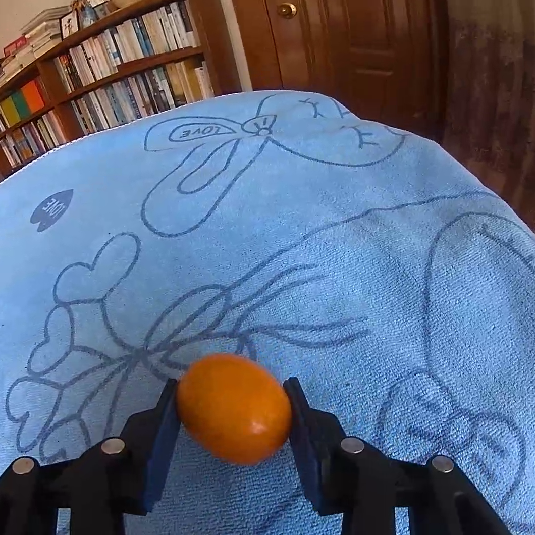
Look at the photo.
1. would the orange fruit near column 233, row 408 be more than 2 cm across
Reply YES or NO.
YES
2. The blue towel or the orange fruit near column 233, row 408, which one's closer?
The orange fruit is closer to the camera.
